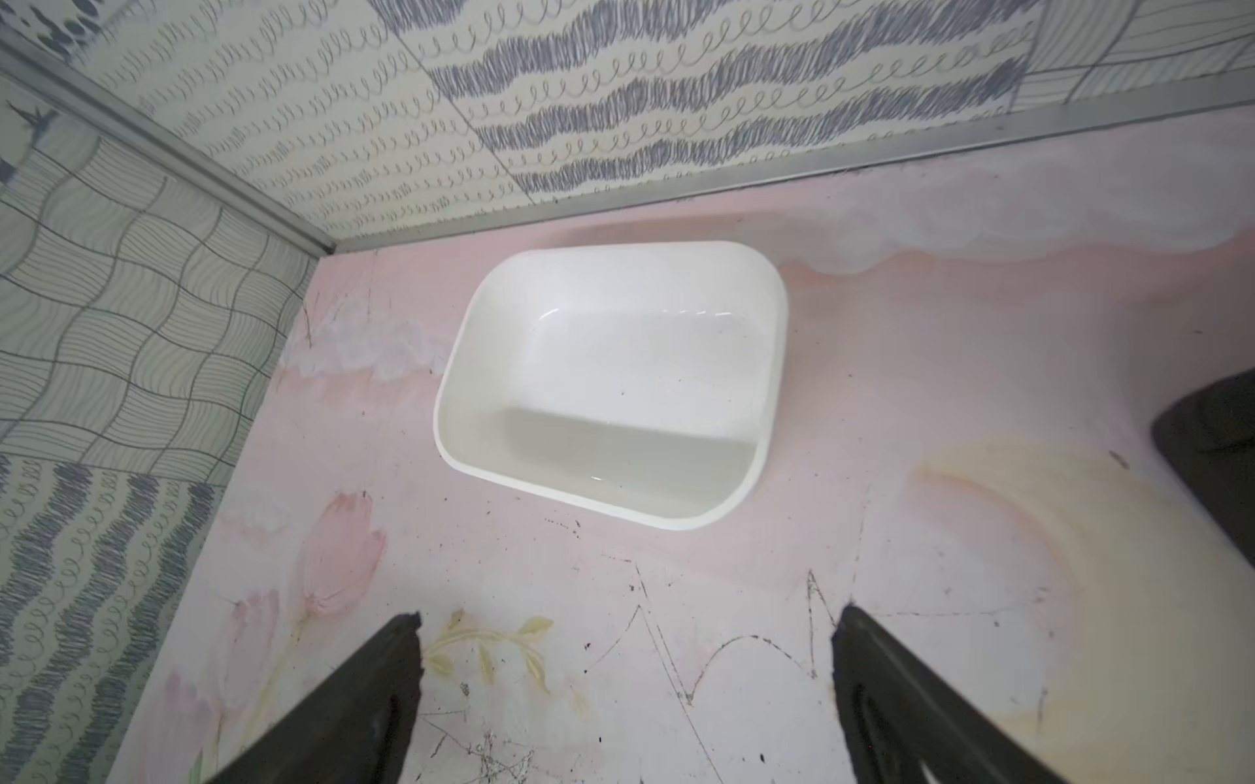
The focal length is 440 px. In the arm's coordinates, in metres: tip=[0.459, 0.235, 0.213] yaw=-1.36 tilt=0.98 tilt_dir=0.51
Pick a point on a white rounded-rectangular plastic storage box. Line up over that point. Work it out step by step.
White rounded-rectangular plastic storage box: pixel (612, 382)
Going straight down, the gripper lands at: (755, 623)
Gap right in the picture: about -0.093 m
Gap up in the picture: about 0.160 m
Picture right, in the arm's axes = (cos(yaw), sin(yaw)) = (cos(-1.36), sin(-1.36)) = (0.209, -0.978)
Picture up, in the arm's axes = (-sin(yaw), cos(yaw)) = (0.978, 0.209)
Move = gap right * picture right + gap up * picture up = -0.093 * (0.209, -0.978) + 0.160 * (0.978, 0.209) = (0.137, 0.124) m
Target = tip + move = (0.459, 0.235) + (0.137, 0.124) = (0.596, 0.359) m
Distance to move = sqrt(0.137^2 + 0.124^2) = 0.185 m
Lined up to begin with (within 0.02 m)? 0.185 >= 0.02, so no
